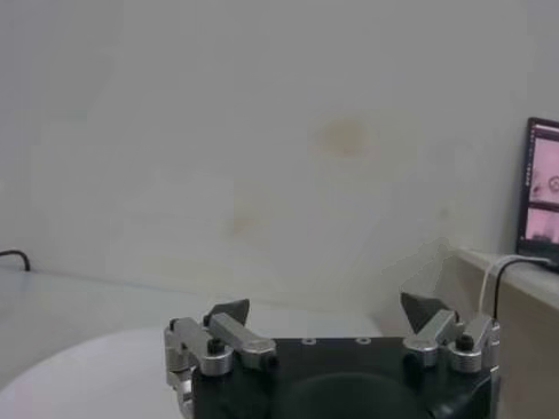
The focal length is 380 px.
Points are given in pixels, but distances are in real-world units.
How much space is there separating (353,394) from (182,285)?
0.592 meters

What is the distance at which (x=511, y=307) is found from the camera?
46.3cm

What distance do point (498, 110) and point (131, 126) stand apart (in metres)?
0.644

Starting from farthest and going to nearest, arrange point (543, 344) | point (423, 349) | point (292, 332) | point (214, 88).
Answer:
point (214, 88) → point (292, 332) → point (543, 344) → point (423, 349)

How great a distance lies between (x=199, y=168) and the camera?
667mm

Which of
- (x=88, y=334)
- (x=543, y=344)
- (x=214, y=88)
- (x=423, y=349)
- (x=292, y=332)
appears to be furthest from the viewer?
(x=214, y=88)

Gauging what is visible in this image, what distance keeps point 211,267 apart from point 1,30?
20.59 inches

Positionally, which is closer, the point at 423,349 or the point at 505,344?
the point at 423,349

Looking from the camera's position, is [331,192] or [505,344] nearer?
[505,344]

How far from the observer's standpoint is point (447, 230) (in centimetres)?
66.6

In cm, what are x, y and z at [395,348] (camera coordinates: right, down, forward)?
(4.9, 5.9, 15.6)

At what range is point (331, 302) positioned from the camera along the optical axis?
67.8 cm

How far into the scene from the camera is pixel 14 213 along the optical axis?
0.678 metres

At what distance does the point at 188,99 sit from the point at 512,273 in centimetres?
56.7

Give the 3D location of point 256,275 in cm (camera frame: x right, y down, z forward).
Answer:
(-4.1, 11.7, 67.8)

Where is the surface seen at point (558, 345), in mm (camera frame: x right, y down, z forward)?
(311, 152, 395)

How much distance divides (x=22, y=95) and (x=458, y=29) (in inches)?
29.68

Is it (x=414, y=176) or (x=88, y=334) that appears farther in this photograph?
(x=414, y=176)

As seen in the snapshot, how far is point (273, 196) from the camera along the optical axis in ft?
2.192

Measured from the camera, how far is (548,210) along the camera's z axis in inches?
24.73

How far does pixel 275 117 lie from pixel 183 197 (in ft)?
0.688

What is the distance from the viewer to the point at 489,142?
0.653 m

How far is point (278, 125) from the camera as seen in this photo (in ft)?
2.158
